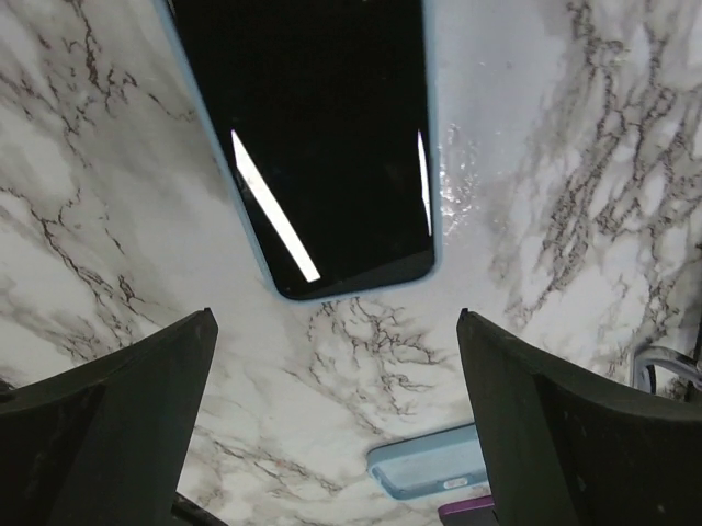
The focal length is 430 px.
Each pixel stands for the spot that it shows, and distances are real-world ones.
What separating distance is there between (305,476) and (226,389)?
0.127 meters

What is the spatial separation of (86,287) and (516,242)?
195mm

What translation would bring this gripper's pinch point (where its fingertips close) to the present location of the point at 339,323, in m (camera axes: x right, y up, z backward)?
(-0.001, -0.010, -0.071)

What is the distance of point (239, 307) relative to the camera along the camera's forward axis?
0.678 feet

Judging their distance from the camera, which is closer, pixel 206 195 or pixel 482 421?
pixel 482 421

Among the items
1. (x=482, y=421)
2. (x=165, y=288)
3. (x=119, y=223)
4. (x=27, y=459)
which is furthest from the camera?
(x=165, y=288)

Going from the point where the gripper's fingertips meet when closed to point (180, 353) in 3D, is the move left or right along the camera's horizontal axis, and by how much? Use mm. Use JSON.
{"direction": "left", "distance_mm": 43}

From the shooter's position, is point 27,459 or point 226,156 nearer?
point 27,459

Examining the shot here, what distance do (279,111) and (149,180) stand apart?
61mm

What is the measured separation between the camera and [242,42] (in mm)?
121

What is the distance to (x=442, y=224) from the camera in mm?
184

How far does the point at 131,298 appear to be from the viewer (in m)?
0.198

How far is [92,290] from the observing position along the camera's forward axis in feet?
0.632

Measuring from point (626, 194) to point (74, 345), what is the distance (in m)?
0.270

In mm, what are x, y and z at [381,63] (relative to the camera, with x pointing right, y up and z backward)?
(8, 61, -128)

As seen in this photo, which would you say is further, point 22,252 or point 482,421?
point 22,252

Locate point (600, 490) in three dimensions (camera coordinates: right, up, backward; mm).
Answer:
(38, -34, -65)

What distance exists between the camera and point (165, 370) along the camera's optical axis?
111 mm

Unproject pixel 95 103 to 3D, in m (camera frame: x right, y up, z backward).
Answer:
(-0.085, 0.054, -0.140)

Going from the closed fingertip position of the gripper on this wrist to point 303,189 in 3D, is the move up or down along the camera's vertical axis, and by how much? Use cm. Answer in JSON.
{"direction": "up", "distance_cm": 4.7}

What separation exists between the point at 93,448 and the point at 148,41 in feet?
0.378

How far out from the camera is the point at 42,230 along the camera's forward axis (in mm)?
171

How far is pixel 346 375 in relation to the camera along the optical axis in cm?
24.9

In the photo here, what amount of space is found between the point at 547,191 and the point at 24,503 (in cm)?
18.5

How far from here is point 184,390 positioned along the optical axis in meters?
0.123

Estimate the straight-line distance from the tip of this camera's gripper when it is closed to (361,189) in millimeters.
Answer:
49

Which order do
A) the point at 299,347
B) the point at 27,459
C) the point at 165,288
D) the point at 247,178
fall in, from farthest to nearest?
the point at 299,347 → the point at 165,288 → the point at 247,178 → the point at 27,459
